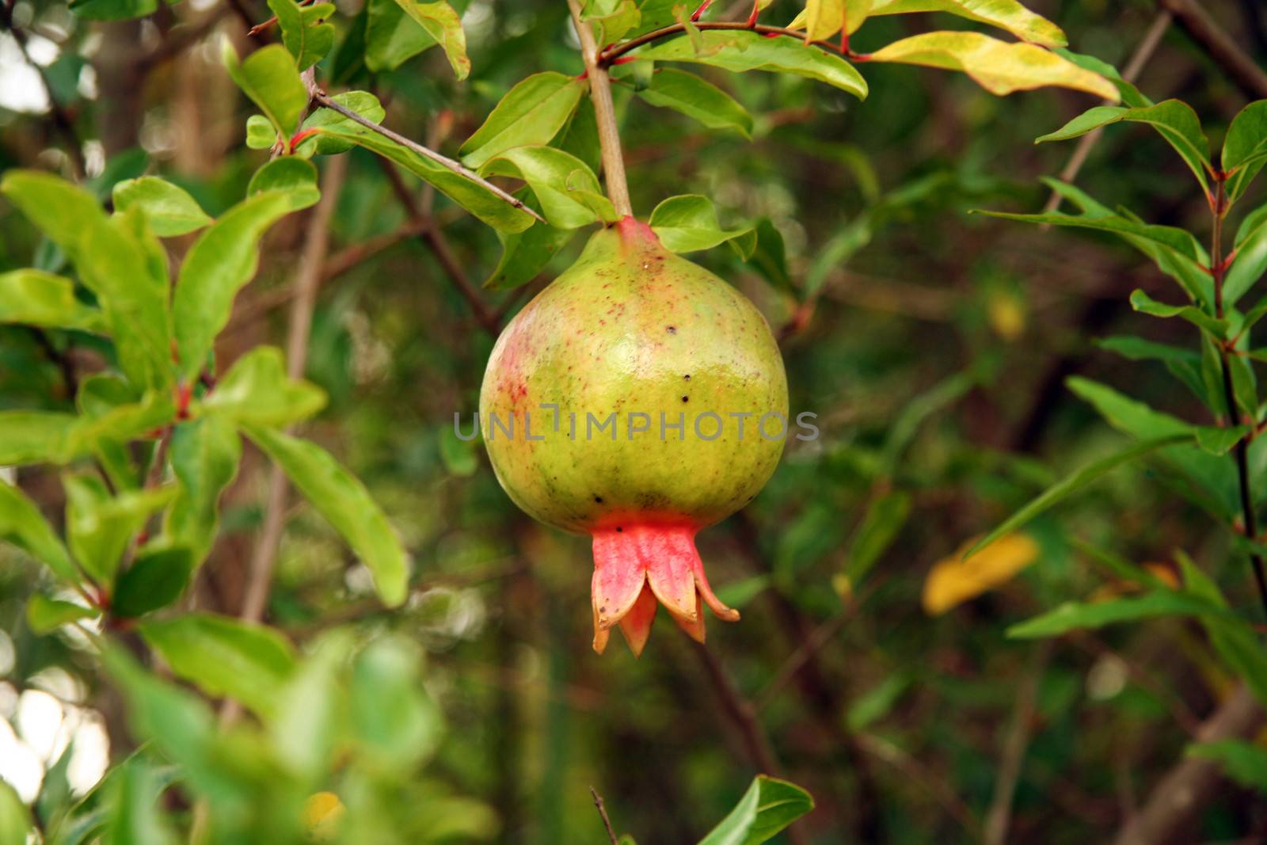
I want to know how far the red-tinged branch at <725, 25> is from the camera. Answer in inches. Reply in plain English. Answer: About 16 inches from the camera.
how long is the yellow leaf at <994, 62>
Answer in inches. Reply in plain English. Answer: close to 2 inches
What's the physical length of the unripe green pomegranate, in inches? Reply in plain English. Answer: That's around 4 inches.
